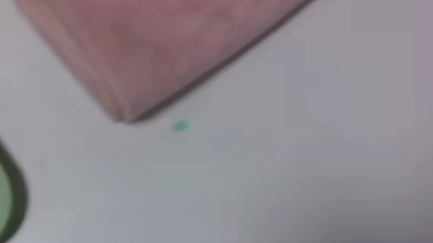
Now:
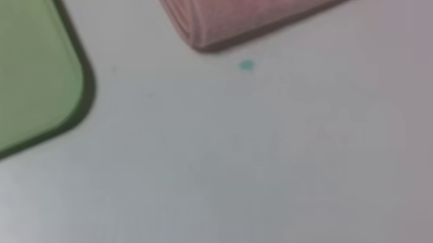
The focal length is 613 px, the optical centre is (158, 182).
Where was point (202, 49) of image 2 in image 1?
[131, 121]
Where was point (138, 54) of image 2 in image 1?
[64, 139]
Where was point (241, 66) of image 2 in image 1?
[174, 127]
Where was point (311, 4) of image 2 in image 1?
[235, 49]
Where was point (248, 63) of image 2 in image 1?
[180, 122]
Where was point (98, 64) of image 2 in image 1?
[24, 160]
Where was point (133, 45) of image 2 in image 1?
[56, 131]
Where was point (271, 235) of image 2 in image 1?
out of view
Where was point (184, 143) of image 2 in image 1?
[135, 225]
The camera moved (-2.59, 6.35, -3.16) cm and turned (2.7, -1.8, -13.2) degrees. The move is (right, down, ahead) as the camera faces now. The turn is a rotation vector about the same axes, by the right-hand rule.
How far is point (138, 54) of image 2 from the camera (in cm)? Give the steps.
Match in image 1: (64, 139)
Lens distortion: small
Without the rotation = (64, 139) rotated by (-2.7, 1.8, 13.2) degrees = (93, 150)
Shift in y = 150 - 54 = 96 px
Pixels from centre = 150 - 182 = -32 px
Depth = (focal length * move down - pixels from centre * move ahead) / shift = (613 * 6.35 - (-32) * (-3.16)) / 96 = (3892.55 - 101.12) / 96 = 3791.43 / 96 = 39.5 cm
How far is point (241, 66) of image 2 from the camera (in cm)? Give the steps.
Match in image 1: (174, 127)
Lens distortion: small
Without the rotation = (174, 127) rotated by (-2.7, 1.8, 13.2) degrees = (202, 163)
Shift in y = 163 - 66 = 97 px
Pixels from centre = 163 - 182 = -19 px
Depth = (focal length * move down - pixels from centre * move ahead) / shift = (613 * 6.35 - (-19) * (-3.16)) / 97 = (3892.55 - 60.04) / 97 = 3832.51 / 97 = 39.5 cm
